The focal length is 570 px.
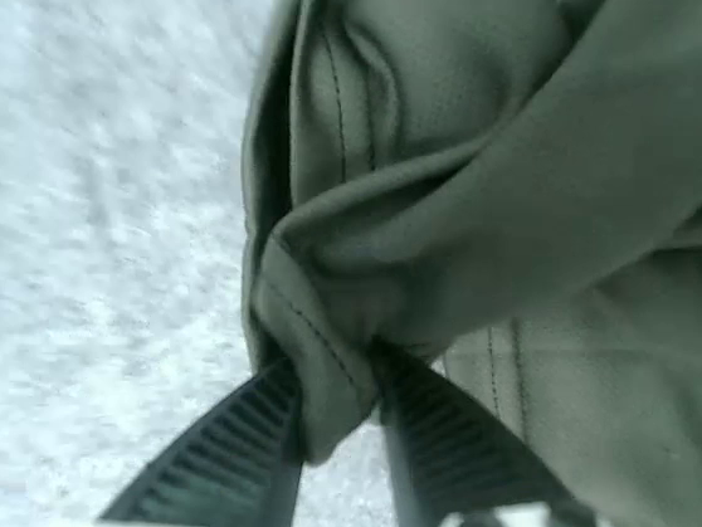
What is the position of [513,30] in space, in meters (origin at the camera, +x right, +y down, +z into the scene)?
(0.031, -0.045, 0.109)

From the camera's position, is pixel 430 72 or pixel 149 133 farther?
pixel 149 133

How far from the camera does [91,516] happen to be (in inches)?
6.92

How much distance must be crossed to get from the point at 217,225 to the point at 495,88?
7.5 centimetres

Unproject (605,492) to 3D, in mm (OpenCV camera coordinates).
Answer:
(63, 56, 139)

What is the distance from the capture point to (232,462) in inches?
3.68

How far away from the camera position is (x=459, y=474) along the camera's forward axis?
0.290 feet

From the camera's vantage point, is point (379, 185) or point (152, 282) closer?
point (379, 185)

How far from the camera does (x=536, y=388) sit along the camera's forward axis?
5.40 inches

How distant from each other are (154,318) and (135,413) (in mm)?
30

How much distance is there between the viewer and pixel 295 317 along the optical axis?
122mm

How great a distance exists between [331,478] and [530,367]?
0.066 meters

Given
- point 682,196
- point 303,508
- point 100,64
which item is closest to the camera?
point 682,196

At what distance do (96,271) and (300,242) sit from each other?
0.063 meters

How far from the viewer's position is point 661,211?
0.370 ft

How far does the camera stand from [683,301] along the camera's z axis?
124 mm

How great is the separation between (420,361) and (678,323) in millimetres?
59

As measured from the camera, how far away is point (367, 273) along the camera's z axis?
0.407 feet

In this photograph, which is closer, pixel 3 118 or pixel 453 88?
pixel 453 88

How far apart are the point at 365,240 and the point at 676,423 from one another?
0.086 meters

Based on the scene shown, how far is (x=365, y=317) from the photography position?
127mm

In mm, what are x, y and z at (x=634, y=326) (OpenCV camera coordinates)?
(65, 14, 129)

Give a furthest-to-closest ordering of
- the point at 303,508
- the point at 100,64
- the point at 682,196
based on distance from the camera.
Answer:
1. the point at 303,508
2. the point at 100,64
3. the point at 682,196
